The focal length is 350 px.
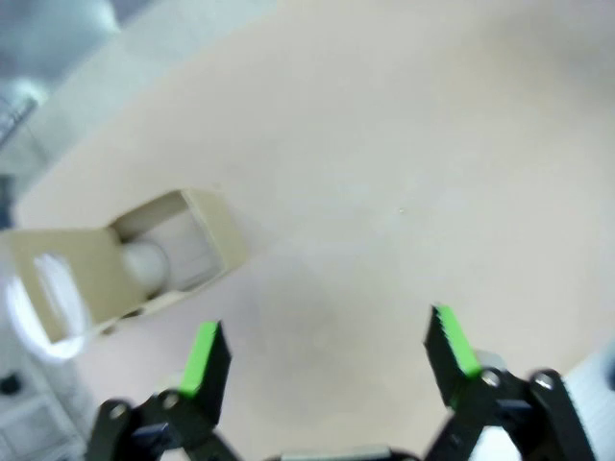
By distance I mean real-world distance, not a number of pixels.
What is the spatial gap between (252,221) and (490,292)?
0.932 feet

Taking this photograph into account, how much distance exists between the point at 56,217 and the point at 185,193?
27.6 cm

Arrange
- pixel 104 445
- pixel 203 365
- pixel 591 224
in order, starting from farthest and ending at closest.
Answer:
pixel 591 224
pixel 203 365
pixel 104 445

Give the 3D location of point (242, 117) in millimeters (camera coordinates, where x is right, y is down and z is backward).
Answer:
(-75, -137, -384)

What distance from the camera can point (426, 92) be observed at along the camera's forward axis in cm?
36.4

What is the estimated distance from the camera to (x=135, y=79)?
133.6 centimetres

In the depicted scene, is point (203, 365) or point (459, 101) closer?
point (203, 365)

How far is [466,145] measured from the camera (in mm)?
360

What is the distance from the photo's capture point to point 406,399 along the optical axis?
1.207 feet

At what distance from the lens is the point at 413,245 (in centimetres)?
36.7

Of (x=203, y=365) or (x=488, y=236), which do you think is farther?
(x=488, y=236)

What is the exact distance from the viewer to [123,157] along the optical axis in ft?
1.308

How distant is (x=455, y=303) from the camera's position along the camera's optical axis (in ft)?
1.190

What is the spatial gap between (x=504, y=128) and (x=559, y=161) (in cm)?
8.8

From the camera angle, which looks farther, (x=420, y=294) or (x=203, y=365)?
(x=420, y=294)

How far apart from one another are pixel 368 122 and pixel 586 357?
43.4 centimetres

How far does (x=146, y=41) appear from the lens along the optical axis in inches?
52.74

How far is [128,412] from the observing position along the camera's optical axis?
0.083 m

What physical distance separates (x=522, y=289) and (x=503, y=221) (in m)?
0.086

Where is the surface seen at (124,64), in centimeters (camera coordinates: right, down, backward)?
(-86.2, -80.6, -134.7)

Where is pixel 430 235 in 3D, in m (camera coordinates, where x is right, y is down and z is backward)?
(0.134, 0.000, -0.365)

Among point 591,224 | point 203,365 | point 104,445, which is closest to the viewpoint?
point 104,445

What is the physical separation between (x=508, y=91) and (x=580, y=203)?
0.556ft
